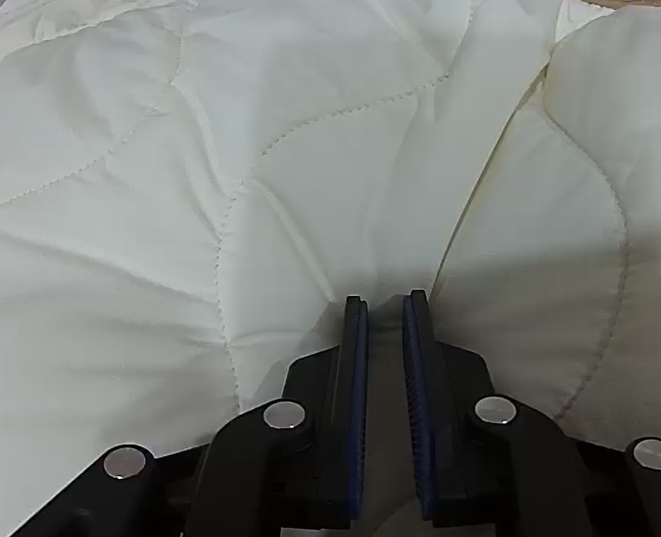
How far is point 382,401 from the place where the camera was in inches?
4.57

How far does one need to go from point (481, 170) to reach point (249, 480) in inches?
3.96

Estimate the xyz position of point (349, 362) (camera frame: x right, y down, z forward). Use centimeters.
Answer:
(0.3, 1.8, 9.7)

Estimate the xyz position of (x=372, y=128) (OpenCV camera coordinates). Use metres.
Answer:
(0.012, -0.040, 0.141)

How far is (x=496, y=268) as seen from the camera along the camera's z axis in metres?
0.12

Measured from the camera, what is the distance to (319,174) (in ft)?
0.47

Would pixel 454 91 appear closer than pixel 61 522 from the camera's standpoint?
No

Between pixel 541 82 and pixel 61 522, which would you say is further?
pixel 541 82

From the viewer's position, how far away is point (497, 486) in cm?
6.7

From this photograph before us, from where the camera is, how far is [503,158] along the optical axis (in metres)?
0.13

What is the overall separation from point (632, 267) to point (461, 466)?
6.6cm

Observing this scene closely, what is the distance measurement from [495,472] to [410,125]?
99 mm

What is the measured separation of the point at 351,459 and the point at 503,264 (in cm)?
6.7

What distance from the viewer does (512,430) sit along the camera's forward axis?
0.07 meters

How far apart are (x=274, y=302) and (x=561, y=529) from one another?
0.308 ft

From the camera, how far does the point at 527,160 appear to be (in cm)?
12.7

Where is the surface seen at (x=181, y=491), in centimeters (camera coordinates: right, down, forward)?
(-2.3, 3.5, 7.3)

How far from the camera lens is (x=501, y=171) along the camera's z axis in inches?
5.12

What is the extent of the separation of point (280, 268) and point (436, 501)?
0.08m

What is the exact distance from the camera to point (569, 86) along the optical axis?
127 mm
